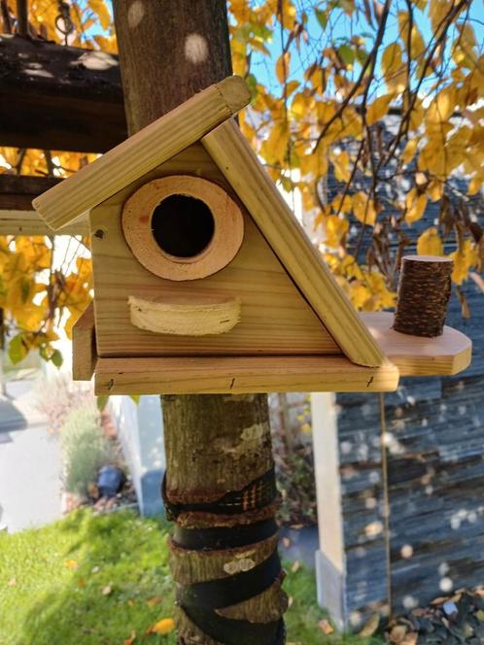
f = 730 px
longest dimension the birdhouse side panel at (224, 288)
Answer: 0.171 meters.
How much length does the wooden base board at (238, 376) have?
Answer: 0.185 meters.
